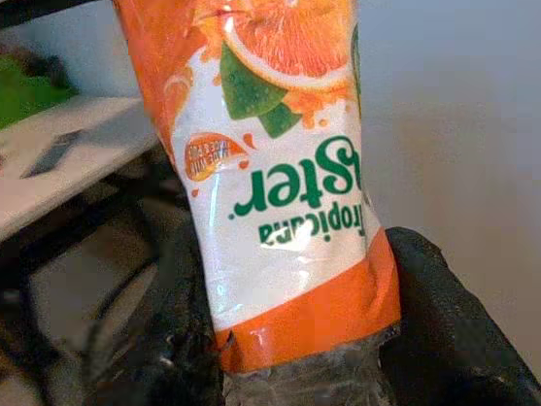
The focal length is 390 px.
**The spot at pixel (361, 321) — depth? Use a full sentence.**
In this image, the depth of the spot at pixel (361, 321) is roughly 63 millimetres.

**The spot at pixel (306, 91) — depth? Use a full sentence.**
In this image, the depth of the spot at pixel (306, 91) is roughly 66 millimetres.

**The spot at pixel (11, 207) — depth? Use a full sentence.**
In this image, the depth of the spot at pixel (11, 207) is roughly 412 millimetres.

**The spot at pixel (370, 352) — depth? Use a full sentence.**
In this image, the depth of the spot at pixel (370, 352) is roughly 65 millimetres.

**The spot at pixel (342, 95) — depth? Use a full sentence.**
In this image, the depth of the spot at pixel (342, 95) is roughly 67 millimetres.

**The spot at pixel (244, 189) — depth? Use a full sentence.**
In this image, the depth of the spot at pixel (244, 189) is roughly 65 millimetres.

